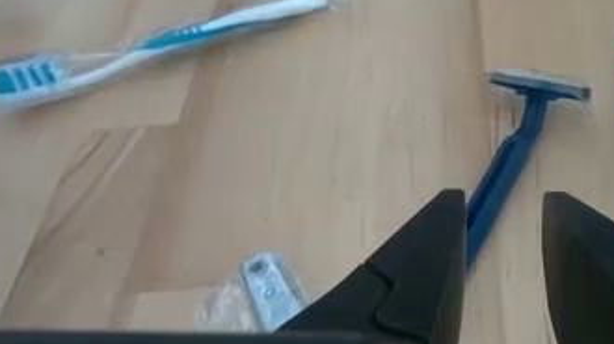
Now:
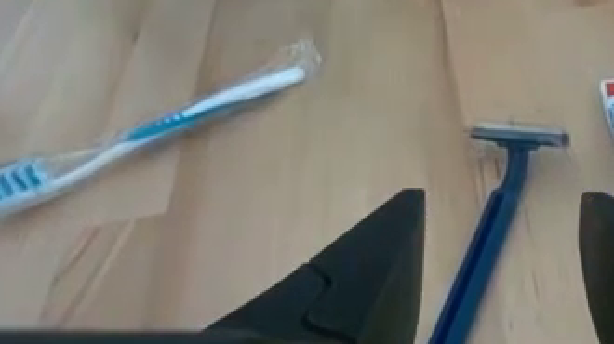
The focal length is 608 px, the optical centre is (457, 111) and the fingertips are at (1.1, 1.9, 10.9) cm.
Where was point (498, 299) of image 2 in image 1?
[499, 245]
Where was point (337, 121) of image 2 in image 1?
[356, 52]
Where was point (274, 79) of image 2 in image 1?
[296, 2]
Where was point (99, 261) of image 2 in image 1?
[107, 164]
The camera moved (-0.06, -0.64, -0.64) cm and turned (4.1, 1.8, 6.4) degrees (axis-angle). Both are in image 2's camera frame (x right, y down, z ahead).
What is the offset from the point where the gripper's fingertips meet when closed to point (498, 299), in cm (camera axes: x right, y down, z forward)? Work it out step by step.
Match in image 1: (499, 245)
Lens distortion: small
Corrected for the turn = (499, 245) rotated by (-4.1, -1.8, -6.4) degrees = (498, 286)
Parallax in y = 286 − 299 = -13 px
Pixels from centre = 286 − 111 = 175 px
Depth = (focal length × move down − pixels from centre × move ahead) ÷ parallax = (608 × (-0.64) − 175 × (-0.64)) ÷ (-13) = (-389.12 − (-112)) ÷ (-13) = -277.12 ÷ (-13) = 21.3 cm
Right of the camera = (x − centre x) × depth ÷ focal length = (498 − 457) × 21.3 ÷ 608 = 1.4 cm
Down from the camera = (y − centre y) × depth ÷ focal length = (299 − 111) × 21.3 ÷ 608 = 6.6 cm
Offset = (right, down, depth) − fingertips = (1.4, 6.6, 21.3) − (1.1, 1.9, 10.9) = (0.3, 4.7, 10.4) cm
Between the fingers? no
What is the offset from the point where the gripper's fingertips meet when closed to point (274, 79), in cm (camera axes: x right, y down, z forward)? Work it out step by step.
Match in image 1: (296, 2)
Lens distortion: small
Corrected for the turn = (296, 2) rotated by (-4.1, -1.8, -6.4) degrees = (268, 65)
Parallax in y = 65 − 79 = -14 px
Pixels from centre = 65 − 111 = -46 px
Depth = (focal length × move down − pixels from centre × move ahead) ÷ parallax = (608 × (-0.64) − (-46) × (-0.64)) ÷ (-14) = (-389.12 − 29.44) ÷ (-14) = -418.56 ÷ (-14) = 29.9 cm
Right of the camera = (x − centre x) × depth ÷ focal length = (274 − 457) × 29.9 ÷ 608 = -9.0 cm
Down from the camera = (y − centre y) × depth ÷ focal length = (79 − 111) × 29.9 ÷ 608 = -1.6 cm
Offset = (right, down, depth) − fingertips = (-9.0, -1.6, 29.9) − (1.1, 1.9, 10.9) = (-10.1, -3.5, 19.0) cm
Between the fingers? no
